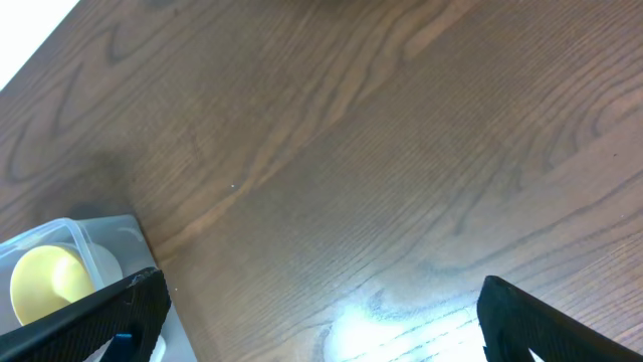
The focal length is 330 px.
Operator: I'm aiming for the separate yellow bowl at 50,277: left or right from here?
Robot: left
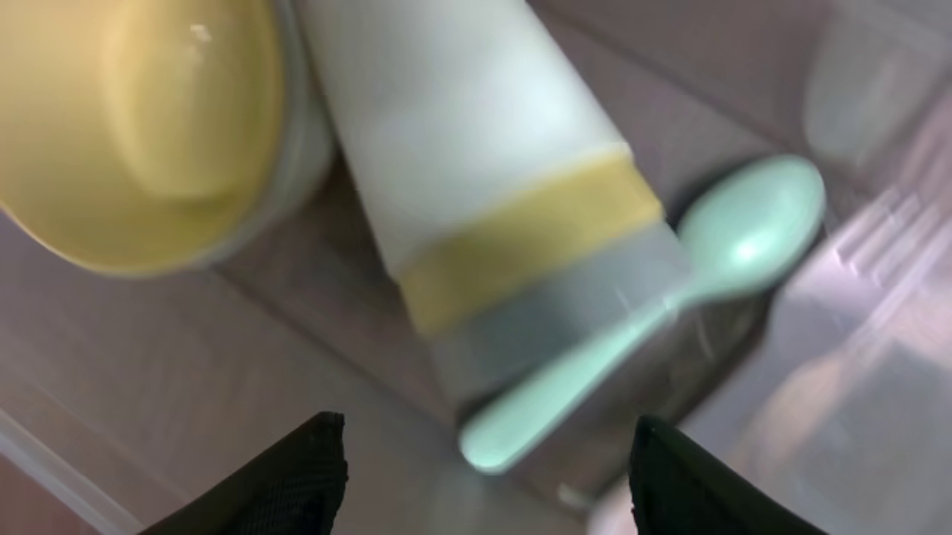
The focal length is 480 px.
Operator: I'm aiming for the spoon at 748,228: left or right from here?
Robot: right
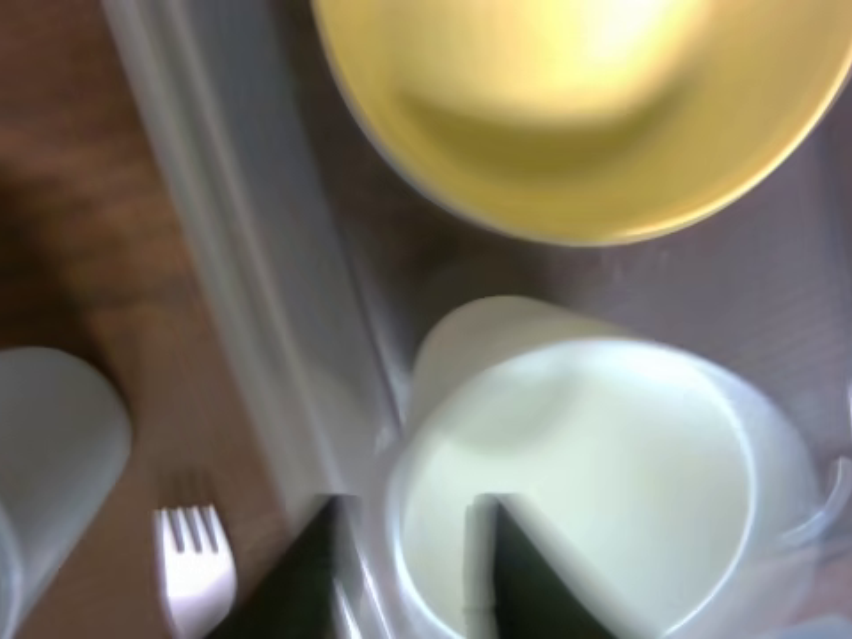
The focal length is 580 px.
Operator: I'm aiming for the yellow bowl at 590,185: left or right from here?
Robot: right
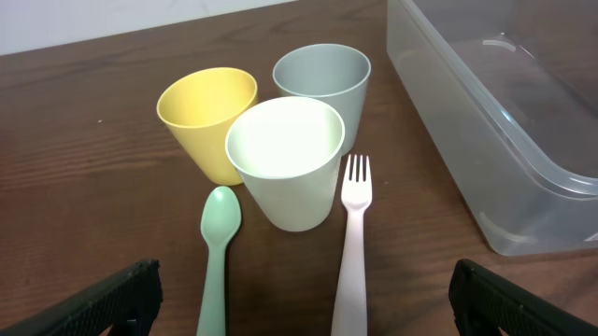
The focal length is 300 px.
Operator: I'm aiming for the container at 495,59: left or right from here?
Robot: right
